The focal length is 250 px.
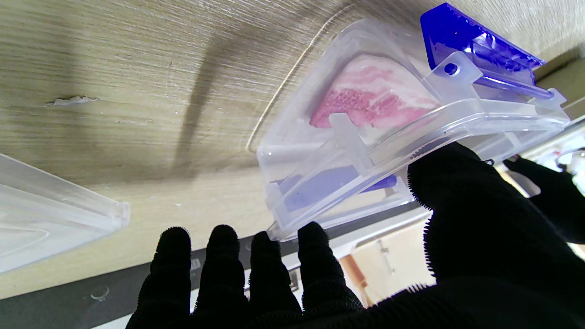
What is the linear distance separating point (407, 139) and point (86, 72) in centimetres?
11.5

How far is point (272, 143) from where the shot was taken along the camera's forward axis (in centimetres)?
17.9

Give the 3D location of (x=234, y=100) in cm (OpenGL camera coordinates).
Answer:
(-2.6, 3.4, -13.3)

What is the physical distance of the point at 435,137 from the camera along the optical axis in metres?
0.077

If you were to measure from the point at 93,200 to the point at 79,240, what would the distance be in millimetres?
61

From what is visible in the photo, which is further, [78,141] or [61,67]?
[78,141]

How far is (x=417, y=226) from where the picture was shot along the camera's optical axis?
87.5 cm

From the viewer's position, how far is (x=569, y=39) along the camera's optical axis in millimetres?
212

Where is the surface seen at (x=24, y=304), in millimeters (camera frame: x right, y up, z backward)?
(-340, -181, -318)

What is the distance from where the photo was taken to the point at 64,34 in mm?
77

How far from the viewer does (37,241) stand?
182 millimetres

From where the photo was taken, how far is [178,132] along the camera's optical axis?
0.140 metres

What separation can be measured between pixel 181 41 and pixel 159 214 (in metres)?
0.193

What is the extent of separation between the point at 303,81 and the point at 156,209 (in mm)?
177

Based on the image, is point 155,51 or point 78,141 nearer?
point 155,51

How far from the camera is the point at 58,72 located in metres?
0.087

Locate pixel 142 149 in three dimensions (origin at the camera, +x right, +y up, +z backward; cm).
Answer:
(-8.0, 0.9, -14.2)

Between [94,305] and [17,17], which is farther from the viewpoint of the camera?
[94,305]

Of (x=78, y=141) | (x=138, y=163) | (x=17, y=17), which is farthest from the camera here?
(x=138, y=163)

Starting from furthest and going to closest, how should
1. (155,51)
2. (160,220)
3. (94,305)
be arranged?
(94,305), (160,220), (155,51)

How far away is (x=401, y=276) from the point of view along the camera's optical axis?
0.747 m

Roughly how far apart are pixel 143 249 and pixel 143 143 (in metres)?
0.249

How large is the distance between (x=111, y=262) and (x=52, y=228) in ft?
0.626
